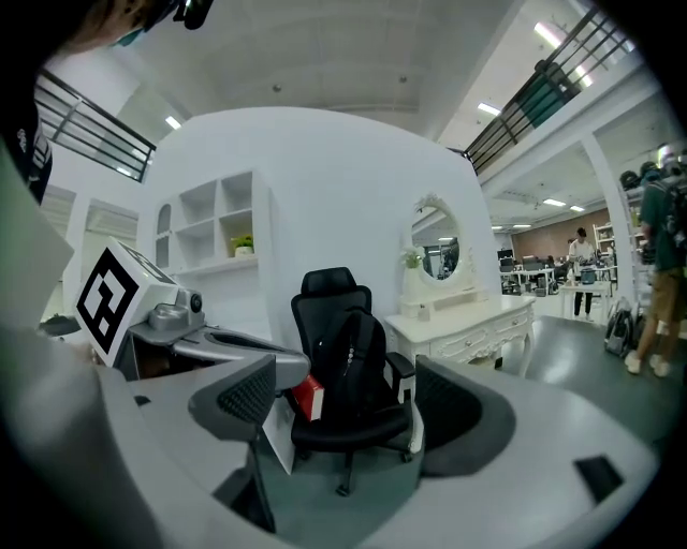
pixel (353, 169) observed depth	1141 mm.
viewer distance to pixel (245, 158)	1118 mm.
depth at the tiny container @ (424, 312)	823 mm.
